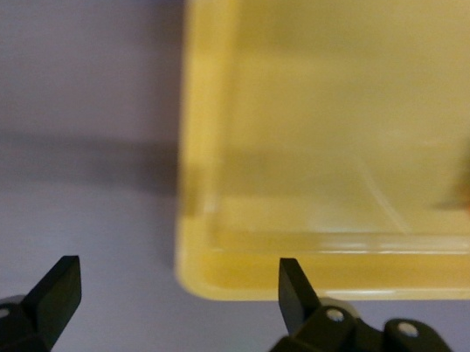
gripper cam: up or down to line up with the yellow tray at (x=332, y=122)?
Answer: It's up.
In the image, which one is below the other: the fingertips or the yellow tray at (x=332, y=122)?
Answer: The fingertips appear below the yellow tray at (x=332, y=122) in the image.
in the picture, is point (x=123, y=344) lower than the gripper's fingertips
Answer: Yes.
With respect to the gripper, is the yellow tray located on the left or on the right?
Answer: right
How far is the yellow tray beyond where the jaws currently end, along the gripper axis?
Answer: Looks like 0.061m.
